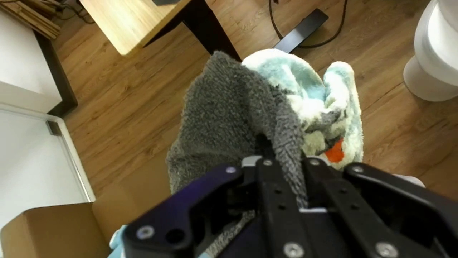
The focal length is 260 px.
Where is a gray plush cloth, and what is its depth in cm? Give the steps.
Pixel: (237, 108)
Edges: (181, 120), (302, 134)
Span in pixels = √((302 - 181)² + (134 - 120)²) = 122 px
Real span ≈ 7.1 cm
Depth = focal length × real span / span in pixels = 260 × 7.1 / 122 = 15.1 cm
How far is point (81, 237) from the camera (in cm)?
85.2
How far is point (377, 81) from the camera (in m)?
1.165
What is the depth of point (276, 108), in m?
0.152
